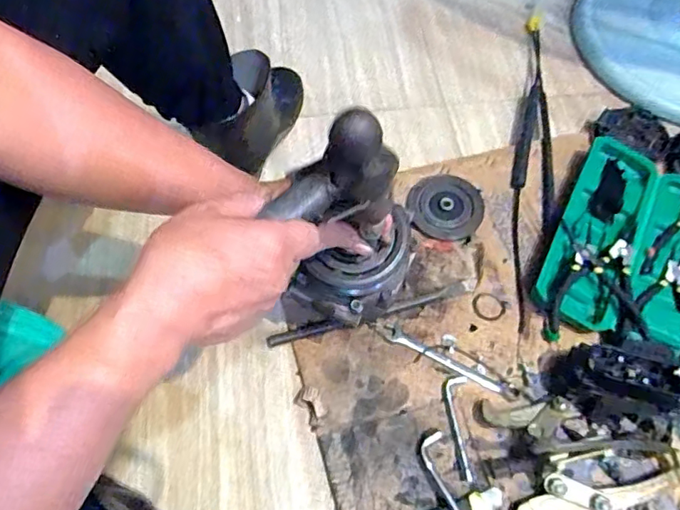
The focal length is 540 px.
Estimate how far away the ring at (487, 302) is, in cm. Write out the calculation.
Opposite edges: (471, 307), (507, 307)
Actual size across the view ≈ 4.8 cm
Apparent size = 507 - 471 = 36 px
Depth = focal length · actual size / apparent size = 540 · 4.8 / 36 = 72.0 cm
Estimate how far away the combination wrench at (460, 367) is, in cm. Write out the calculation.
Opposite edges: (387, 326), (518, 392)
Actual size across the view ≈ 18.3 cm
Apparent size = √((518 - 387)² + (392 - 326)²) = 147 px
Depth = focal length · actual size / apparent size = 540 · 18.3 / 147 = 67.2 cm
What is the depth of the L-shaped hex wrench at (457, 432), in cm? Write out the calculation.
Opposite edges: (452, 377), (461, 481)
Actual size across the view ≈ 12.2 cm
Apparent size = √((461 - 452)² + (481 - 377)²) = 104 px
Depth = focal length · actual size / apparent size = 540 · 12.2 / 104 = 63.3 cm
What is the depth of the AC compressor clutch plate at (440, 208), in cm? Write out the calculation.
Opposite edges: (405, 208), (484, 208)
Actual size across the view ≈ 11.5 cm
Apparent size = 484 - 405 = 79 px
Depth = focal length · actual size / apparent size = 540 · 11.5 / 79 = 78.6 cm
